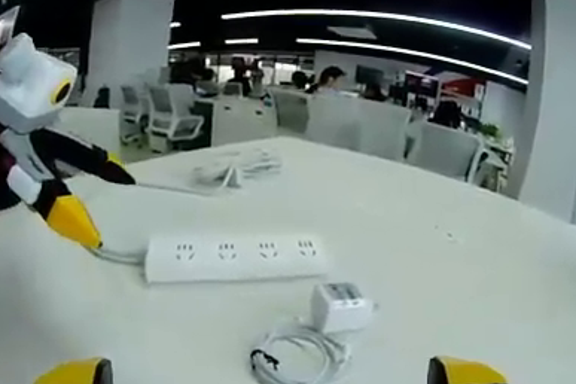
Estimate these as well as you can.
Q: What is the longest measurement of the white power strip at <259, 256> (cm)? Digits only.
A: 19.7
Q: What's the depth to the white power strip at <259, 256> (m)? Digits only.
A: 0.336
